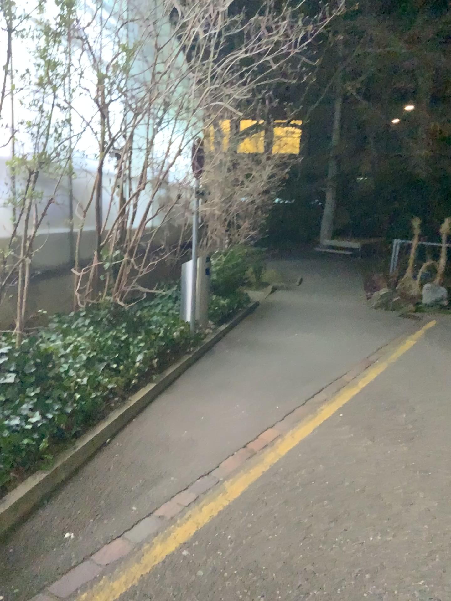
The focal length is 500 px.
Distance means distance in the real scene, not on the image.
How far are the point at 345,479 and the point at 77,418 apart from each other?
5.81 ft

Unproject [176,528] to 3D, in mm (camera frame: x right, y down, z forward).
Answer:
(-245, 1187, 2531)

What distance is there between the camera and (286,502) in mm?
2816

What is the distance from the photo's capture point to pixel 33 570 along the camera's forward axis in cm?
219

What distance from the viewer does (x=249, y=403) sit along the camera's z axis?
4254 mm

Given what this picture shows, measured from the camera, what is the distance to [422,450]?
139 inches

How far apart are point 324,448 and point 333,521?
87 cm

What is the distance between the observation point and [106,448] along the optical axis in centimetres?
330

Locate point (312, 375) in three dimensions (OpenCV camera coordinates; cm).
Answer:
(88, 82, 499)

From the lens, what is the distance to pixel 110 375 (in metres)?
3.96

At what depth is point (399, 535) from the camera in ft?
8.40

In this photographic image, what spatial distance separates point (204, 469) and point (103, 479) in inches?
24.3

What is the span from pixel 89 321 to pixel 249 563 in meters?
2.86

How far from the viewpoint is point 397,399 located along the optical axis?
450 cm

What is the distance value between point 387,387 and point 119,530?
10.2 ft

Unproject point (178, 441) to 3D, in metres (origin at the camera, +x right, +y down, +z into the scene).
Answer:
(-0.32, 1.03, 3.49)

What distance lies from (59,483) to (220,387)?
1.99 meters

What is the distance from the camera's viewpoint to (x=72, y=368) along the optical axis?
363 cm
